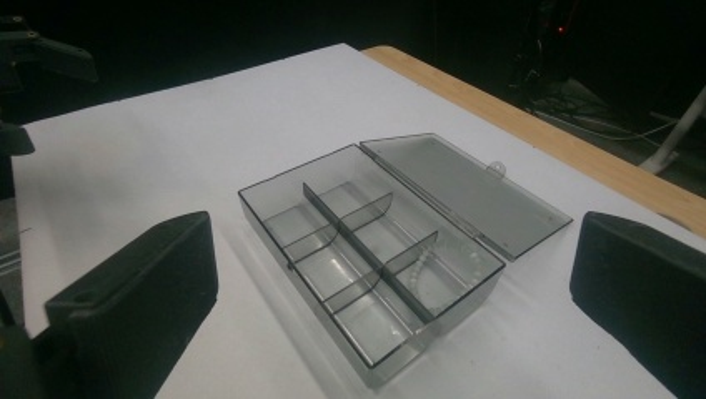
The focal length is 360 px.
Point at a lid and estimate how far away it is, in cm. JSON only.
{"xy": [497, 211], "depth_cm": 35.3}
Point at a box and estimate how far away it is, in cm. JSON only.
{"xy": [388, 223], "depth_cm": 33.8}
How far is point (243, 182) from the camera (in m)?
0.38
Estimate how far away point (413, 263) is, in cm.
30.5
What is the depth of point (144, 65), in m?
0.66
